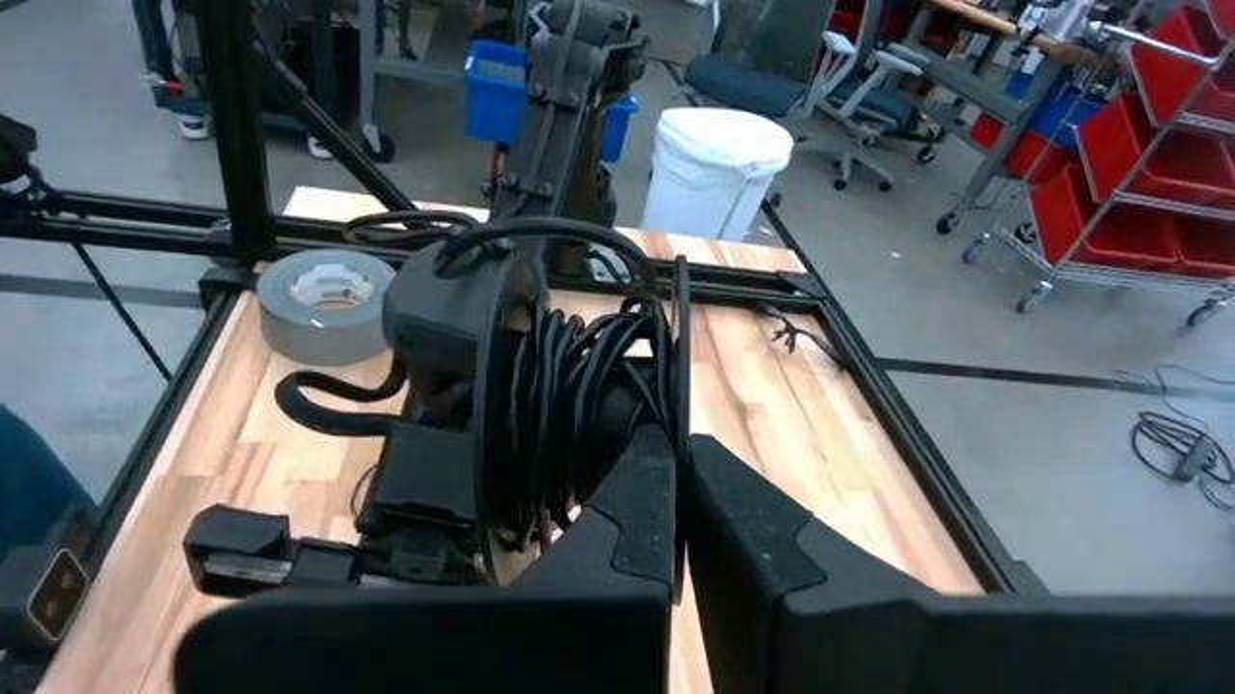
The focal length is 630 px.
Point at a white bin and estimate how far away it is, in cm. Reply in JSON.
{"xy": [722, 151], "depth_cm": 183.0}
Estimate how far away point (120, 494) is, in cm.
46.4
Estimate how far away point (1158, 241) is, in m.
2.846
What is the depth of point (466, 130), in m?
2.084
